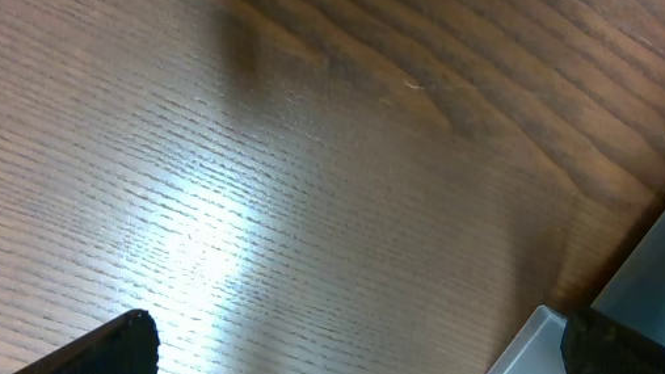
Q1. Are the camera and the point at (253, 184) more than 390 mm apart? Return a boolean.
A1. False

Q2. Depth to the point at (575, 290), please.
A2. 219 mm.

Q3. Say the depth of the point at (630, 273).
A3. 212 mm.

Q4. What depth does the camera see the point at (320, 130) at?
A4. 178 mm.

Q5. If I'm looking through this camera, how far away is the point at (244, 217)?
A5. 186 mm.

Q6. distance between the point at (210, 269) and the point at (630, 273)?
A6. 209 mm.

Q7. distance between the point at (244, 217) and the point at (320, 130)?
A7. 50 mm.

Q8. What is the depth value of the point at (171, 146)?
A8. 174 mm.

